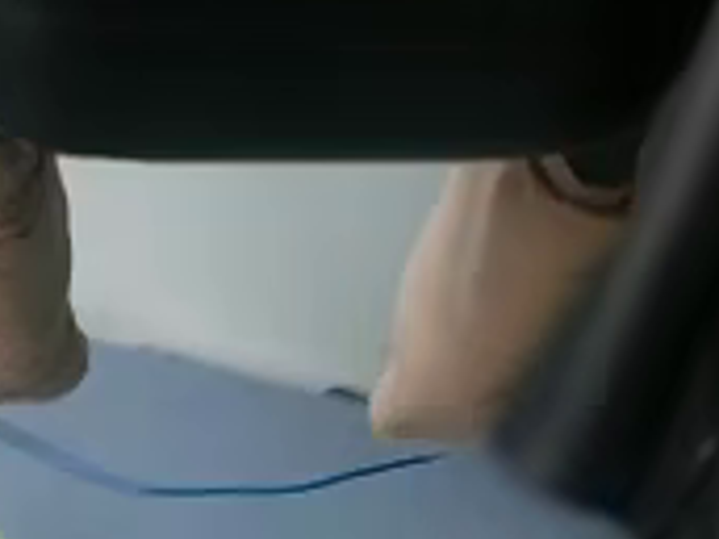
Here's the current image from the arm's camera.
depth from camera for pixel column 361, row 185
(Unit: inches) Approximately 51.8 in.
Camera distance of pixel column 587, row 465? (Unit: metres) Approximately 1.257 m.
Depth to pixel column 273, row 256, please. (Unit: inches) Approximately 51.5 in.
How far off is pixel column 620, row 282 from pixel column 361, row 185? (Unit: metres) Approximately 0.272 m.
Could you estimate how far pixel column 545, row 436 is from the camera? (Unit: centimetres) Approximately 127.0 cm.
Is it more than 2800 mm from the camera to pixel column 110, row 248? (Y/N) N.
